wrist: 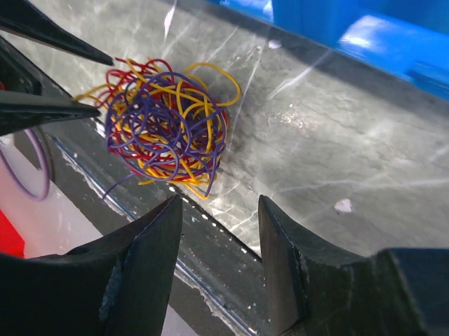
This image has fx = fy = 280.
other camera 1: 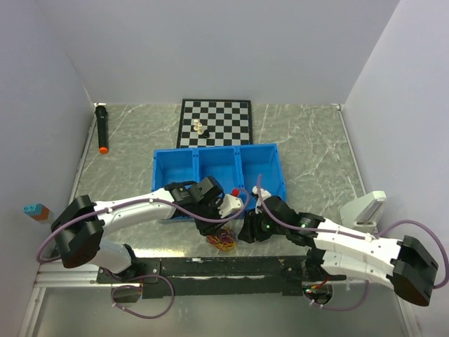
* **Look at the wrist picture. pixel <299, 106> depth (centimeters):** 16.6
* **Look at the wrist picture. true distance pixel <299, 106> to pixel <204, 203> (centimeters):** 10.9
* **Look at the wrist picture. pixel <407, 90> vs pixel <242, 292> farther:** pixel <242, 292>
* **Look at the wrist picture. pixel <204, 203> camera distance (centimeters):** 22.5
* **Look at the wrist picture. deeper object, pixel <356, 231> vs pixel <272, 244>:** pixel <356, 231>
